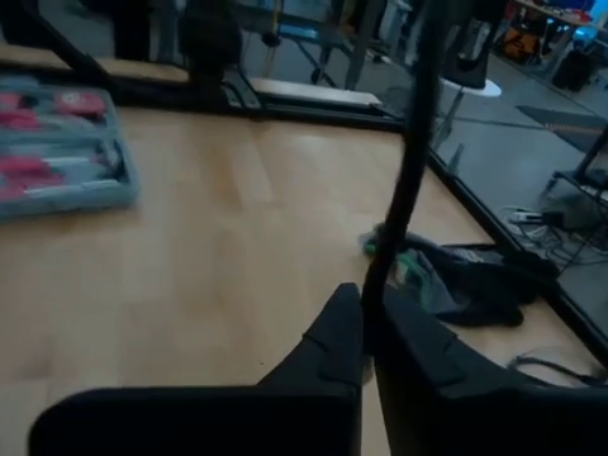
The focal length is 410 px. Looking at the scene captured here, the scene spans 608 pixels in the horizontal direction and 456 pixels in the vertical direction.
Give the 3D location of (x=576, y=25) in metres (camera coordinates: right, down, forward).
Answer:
(3.162, -2.341, 4.540)

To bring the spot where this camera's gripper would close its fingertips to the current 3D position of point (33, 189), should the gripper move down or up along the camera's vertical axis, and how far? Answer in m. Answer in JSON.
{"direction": "up", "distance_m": 0.057}

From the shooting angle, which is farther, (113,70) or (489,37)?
(489,37)

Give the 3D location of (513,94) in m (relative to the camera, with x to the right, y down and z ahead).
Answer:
(2.345, -1.493, 4.442)

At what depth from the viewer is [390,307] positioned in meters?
0.087

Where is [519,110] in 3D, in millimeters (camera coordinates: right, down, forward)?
(2214, -1200, 4067)

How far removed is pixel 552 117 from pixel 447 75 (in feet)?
10.033

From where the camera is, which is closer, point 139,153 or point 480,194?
point 139,153

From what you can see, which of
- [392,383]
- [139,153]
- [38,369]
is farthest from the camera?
[139,153]

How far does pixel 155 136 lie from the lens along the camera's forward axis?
58.4cm

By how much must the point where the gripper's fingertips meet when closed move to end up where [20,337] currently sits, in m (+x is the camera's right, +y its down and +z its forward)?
(-0.229, 0.063, 0.210)

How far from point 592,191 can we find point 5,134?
2.971 metres

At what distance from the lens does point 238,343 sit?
1.161 ft

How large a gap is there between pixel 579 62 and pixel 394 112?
5244 millimetres

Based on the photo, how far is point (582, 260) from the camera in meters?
2.095

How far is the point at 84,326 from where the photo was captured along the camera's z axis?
336 millimetres

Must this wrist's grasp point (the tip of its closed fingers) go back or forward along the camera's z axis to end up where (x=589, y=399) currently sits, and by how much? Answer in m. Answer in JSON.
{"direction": "back", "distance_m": 0.075}

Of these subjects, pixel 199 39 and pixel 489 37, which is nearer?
pixel 199 39

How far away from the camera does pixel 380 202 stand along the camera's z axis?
23.01 inches

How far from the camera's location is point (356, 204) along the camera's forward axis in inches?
22.22

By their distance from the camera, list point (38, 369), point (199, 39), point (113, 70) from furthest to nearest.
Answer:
point (113, 70)
point (199, 39)
point (38, 369)

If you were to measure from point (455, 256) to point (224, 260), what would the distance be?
0.247 metres

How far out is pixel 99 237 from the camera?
41.4cm

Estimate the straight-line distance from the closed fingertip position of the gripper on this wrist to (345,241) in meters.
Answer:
0.389

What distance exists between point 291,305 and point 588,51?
578.4cm

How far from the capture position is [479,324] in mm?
431

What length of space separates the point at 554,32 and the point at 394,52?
2843mm
